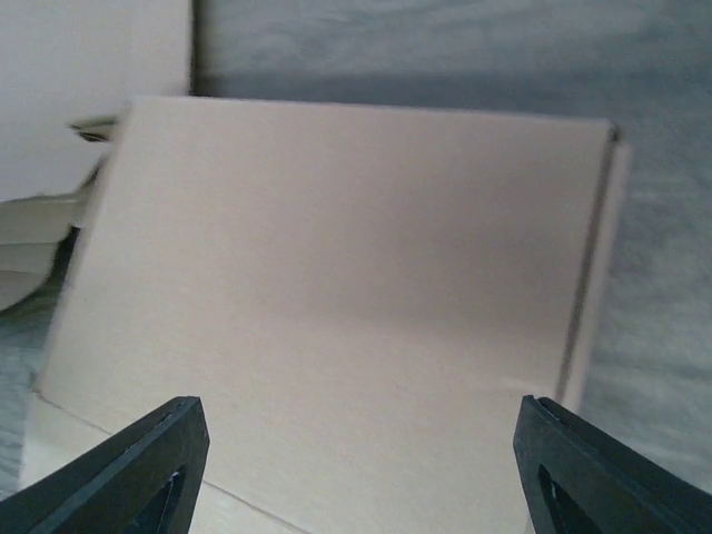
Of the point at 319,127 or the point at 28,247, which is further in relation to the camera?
the point at 28,247

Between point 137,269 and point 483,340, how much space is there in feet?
0.581

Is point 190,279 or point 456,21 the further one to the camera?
point 456,21

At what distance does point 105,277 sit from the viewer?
235mm

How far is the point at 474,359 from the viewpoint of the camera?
16.0 cm

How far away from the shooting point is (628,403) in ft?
0.632

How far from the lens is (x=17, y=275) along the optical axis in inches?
12.50

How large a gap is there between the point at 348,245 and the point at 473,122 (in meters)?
0.072

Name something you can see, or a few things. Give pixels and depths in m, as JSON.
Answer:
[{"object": "box panel", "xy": [334, 290], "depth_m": 0.185}]

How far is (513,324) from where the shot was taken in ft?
0.519

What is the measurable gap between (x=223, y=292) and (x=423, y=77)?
0.560ft

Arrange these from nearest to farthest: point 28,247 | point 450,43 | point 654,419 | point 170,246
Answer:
point 654,419 < point 170,246 < point 450,43 < point 28,247

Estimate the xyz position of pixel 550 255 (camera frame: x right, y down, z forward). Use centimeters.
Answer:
(7.2, -0.4, 15.9)

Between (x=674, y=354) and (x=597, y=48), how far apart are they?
0.158 m

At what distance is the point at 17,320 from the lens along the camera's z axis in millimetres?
348

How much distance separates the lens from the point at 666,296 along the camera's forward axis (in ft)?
0.638

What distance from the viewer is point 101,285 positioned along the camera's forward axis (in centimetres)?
23.4

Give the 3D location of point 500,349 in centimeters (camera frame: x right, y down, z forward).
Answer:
(5.3, 3.0, 15.8)
